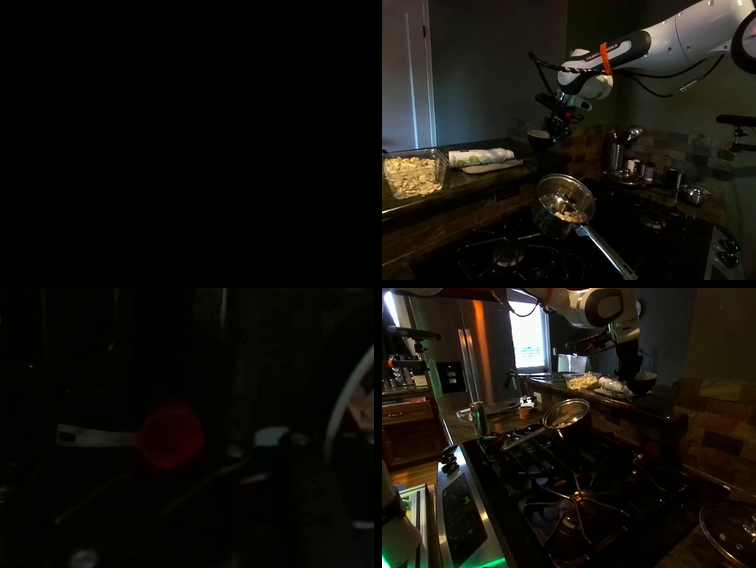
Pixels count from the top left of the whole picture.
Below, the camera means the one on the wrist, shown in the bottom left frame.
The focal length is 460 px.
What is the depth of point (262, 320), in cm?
23.4
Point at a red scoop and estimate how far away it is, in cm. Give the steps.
Pixel: (171, 438)
Edges: (143, 458), (196, 415)
Size in the image = √((196 - 143)² + (458 - 415)²) = 68 px
Real size ≈ 5.6 cm
Depth = focal length × real size / size in the image = 460 × 5.6 / 68 = 37.9 cm
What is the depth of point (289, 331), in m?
0.239
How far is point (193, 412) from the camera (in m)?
0.389
